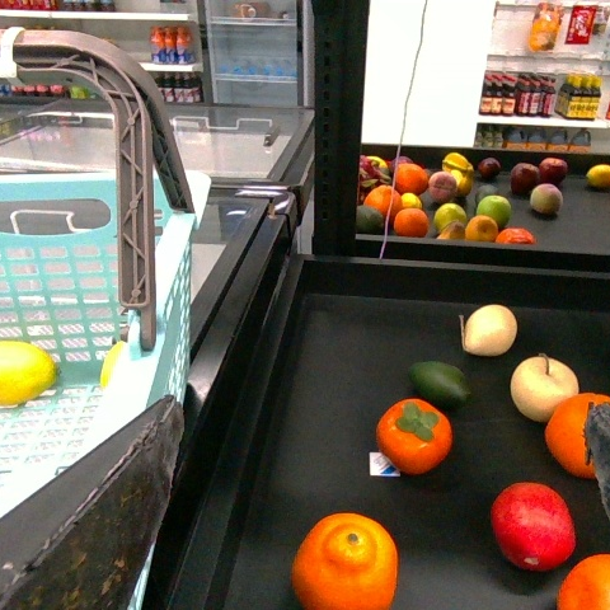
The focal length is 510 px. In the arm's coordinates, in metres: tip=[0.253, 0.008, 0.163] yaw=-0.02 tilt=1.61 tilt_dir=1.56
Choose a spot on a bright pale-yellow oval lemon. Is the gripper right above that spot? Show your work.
Bright pale-yellow oval lemon: at (3, 370)
Going straight down, the gripper lands: below the picture
Gap right in the picture ≈ -0.292 m
Gap up in the picture ≈ 0.280 m
Picture right, in the arm's axes = (cos(yaw), sin(yaw)) = (cos(-0.02), sin(-0.02)) = (1.000, -0.020)
Picture up, in the arm's axes = (-sin(yaw), cos(yaw)) = (0.020, 1.000)
Move = gap right * picture right + gap up * picture up = -0.292 * (1.000, -0.020) + 0.280 * (0.020, 1.000) = (-0.286, 0.286) m
Target = tip + move = (0.253, 0.008) + (-0.286, 0.286) = (-0.033, 0.294) m
Length of the move = sqrt((-0.286)^2 + 0.286^2) = 0.404 m
Lined up (within 0.02 m)? 0.404 >= 0.02, so no
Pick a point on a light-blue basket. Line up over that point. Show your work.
Light-blue basket: at (46, 266)
Going straight down, the gripper lands: below the picture
Gap right in the picture ≈ -0.267 m
Gap up in the picture ≈ 0.338 m
Picture right, in the arm's axes = (cos(yaw), sin(yaw)) = (cos(-0.02), sin(-0.02)) = (1.000, -0.020)
Picture up, in the arm's axes = (-sin(yaw), cos(yaw)) = (0.020, 1.000)
Move = gap right * picture right + gap up * picture up = -0.267 * (1.000, -0.020) + 0.338 * (0.020, 1.000) = (-0.260, 0.343) m
Target = tip + move = (0.253, 0.008) + (-0.260, 0.343) = (-0.007, 0.351) m
Length of the move = sqrt((-0.260)^2 + 0.343^2) = 0.430 m
Lined up already (within 0.02 m)? 0.430 >= 0.02, so no
